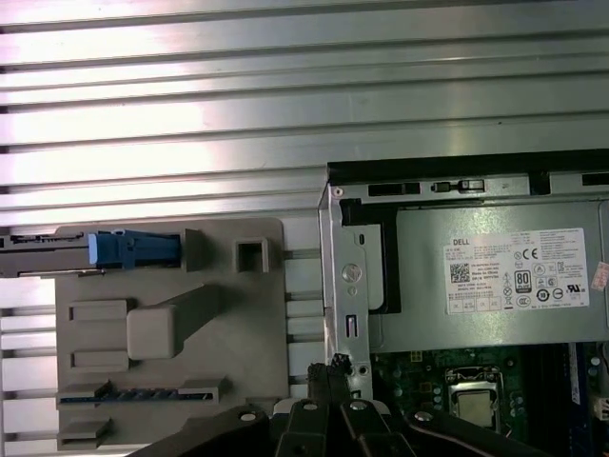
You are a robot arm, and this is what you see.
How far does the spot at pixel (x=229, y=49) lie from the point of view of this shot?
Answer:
36.4 cm
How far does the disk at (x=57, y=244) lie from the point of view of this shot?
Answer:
20.8 cm
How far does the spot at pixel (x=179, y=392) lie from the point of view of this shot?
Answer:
32.8 cm
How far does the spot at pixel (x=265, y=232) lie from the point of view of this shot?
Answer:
35.6 cm
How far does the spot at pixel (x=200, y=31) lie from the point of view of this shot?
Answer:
36.4 cm
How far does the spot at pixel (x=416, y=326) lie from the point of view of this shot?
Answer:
20.1 cm
